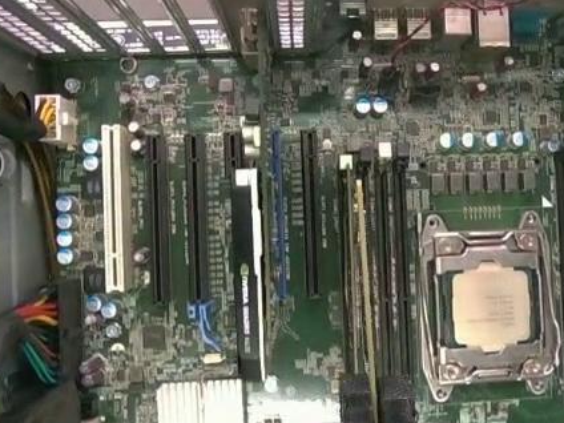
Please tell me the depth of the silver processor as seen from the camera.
28.7 cm.
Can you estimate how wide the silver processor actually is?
I'd say 4.4 cm.
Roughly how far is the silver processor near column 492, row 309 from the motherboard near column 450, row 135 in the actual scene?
Somewhere around 9.8 cm.
